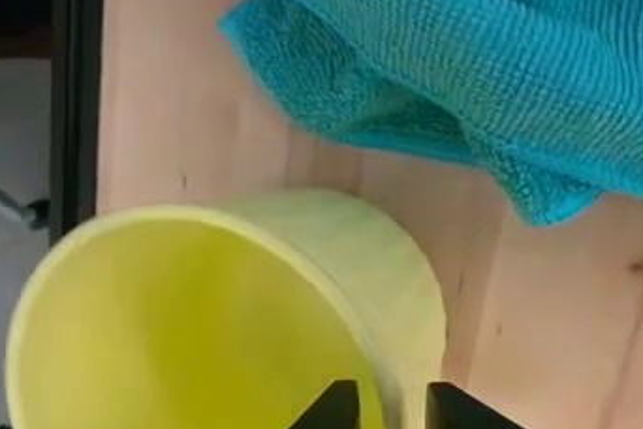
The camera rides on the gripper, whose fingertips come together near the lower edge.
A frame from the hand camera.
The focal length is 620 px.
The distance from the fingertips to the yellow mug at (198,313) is 8.9 centimetres.
